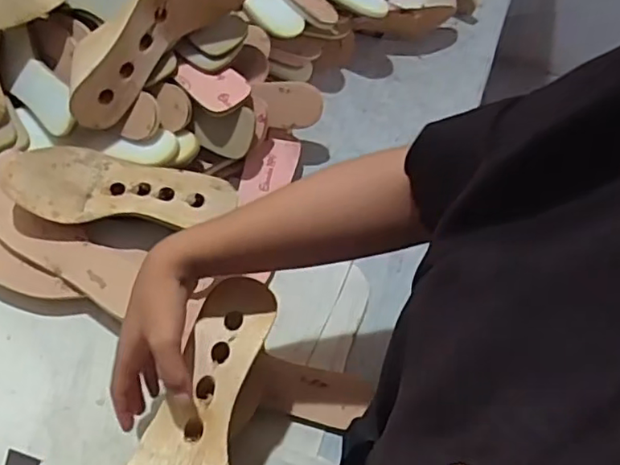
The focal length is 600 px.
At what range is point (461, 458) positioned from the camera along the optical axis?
25.0 cm

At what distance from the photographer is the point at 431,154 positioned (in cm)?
39.3

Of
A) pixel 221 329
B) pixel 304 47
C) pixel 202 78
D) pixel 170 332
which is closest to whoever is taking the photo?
pixel 170 332

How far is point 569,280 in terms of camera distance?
24.5 centimetres

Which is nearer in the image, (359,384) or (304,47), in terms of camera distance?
(359,384)

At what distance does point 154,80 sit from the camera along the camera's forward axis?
24.90 inches

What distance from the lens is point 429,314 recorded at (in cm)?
30.3

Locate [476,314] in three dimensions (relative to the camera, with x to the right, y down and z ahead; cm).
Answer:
(7.4, 3.7, 27.4)

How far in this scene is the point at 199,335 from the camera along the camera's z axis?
47.9 centimetres

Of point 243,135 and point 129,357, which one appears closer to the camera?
point 129,357

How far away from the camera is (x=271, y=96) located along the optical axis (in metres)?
0.67

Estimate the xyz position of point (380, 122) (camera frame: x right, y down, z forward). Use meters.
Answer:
(0.089, -0.139, 0.768)

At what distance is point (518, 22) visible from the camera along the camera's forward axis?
5.103ft

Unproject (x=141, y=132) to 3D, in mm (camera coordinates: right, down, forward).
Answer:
(-178, -106, 631)

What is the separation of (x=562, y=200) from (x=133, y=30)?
18.14 inches

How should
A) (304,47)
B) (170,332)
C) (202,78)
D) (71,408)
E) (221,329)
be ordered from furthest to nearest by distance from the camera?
(304,47), (202,78), (71,408), (221,329), (170,332)

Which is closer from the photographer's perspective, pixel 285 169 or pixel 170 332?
pixel 170 332

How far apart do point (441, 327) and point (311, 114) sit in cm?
43.3

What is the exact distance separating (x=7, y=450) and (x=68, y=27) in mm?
450

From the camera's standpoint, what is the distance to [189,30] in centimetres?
63.4

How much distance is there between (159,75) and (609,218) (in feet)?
1.64

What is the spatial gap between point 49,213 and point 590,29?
4.967 ft

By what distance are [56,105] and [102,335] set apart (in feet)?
0.80
